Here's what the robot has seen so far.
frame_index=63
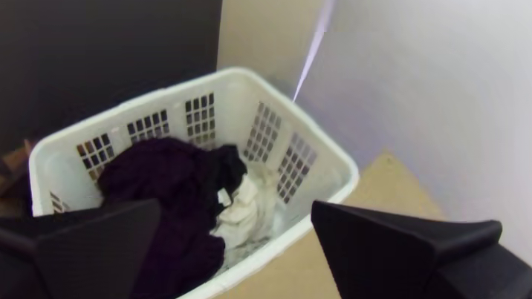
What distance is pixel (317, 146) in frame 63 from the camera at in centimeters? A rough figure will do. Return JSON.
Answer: {"value_cm": 53}
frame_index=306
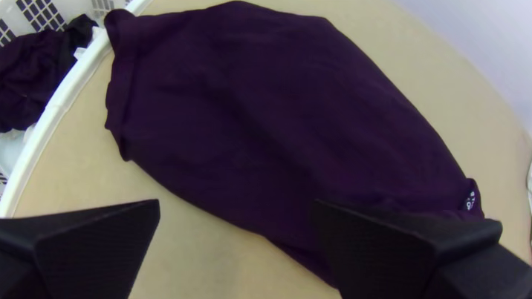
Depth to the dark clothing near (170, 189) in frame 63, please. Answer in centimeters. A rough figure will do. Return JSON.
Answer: {"value_cm": 53}
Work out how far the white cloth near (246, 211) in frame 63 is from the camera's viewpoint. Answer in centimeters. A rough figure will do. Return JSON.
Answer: {"value_cm": 57}
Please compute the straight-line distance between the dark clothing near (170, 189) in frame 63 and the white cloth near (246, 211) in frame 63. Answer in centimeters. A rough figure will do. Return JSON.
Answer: {"value_cm": 18}
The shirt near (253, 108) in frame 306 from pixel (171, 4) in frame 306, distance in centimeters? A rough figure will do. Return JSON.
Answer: {"value_cm": 21}
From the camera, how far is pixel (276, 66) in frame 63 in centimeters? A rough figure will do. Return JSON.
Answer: {"value_cm": 94}
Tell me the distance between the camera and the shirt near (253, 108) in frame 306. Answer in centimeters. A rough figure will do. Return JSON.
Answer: {"value_cm": 23}
